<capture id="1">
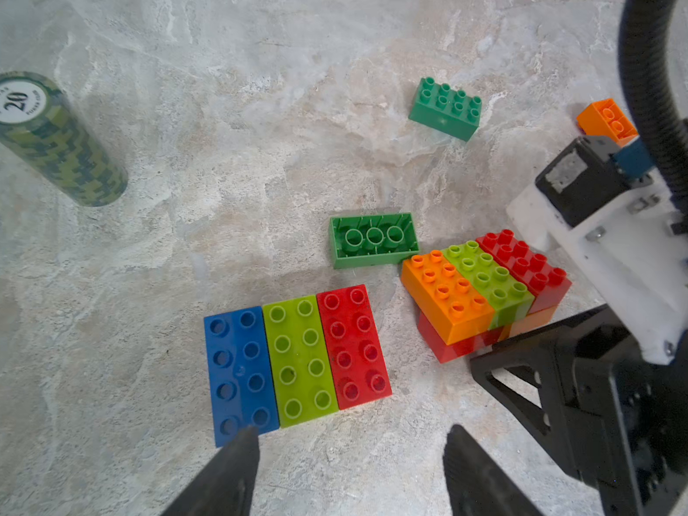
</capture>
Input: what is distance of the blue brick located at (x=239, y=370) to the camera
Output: 15.2 centimeters
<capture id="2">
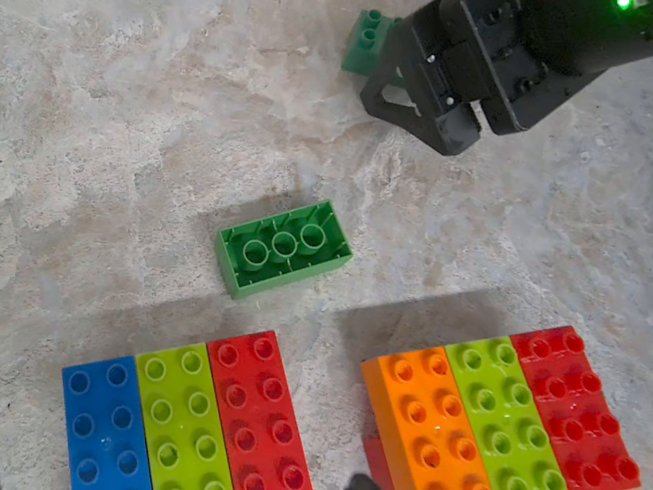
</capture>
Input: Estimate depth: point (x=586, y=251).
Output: 33.4 centimeters
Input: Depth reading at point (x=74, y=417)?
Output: 18.1 centimeters
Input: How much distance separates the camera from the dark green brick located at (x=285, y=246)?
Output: 26.1 centimeters
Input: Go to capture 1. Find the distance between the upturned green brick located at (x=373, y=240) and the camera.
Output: 22.1 centimeters
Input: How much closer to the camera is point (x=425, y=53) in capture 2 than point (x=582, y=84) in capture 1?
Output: 8.4 centimeters
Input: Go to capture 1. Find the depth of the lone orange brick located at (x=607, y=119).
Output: 29.5 centimeters
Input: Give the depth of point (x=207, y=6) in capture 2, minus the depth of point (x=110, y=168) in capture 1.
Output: 11.2 centimeters
